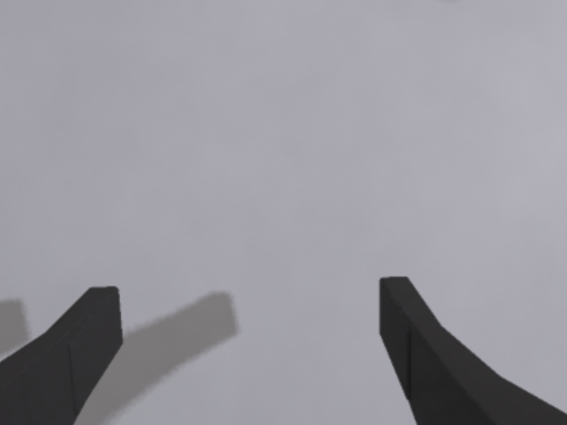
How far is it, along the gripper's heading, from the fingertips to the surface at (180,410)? ~5.4 centimeters
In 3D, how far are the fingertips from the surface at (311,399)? ~8.3 centimeters
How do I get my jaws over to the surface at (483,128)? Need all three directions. 9.1 centimeters right, then 4.5 centimeters up, then 7.9 centimeters forward
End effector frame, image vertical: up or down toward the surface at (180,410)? Down
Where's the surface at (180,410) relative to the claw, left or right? Left
